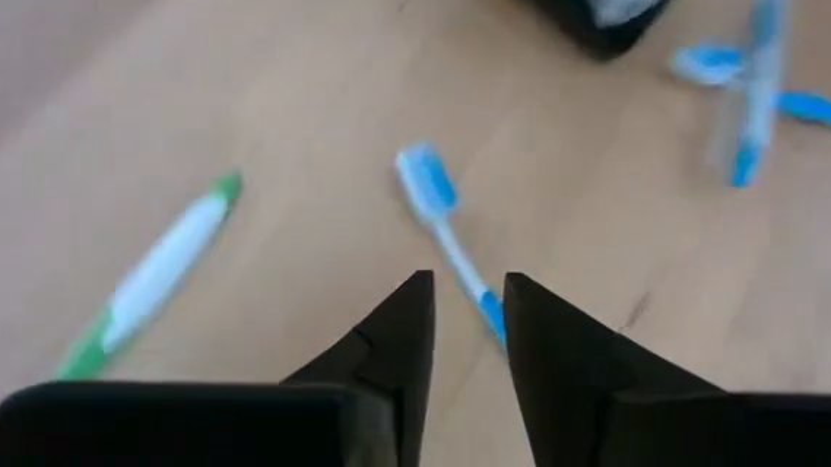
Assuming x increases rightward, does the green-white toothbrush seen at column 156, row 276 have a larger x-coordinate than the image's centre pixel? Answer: No.
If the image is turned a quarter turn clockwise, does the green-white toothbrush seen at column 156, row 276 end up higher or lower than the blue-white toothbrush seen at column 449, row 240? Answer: Higher.
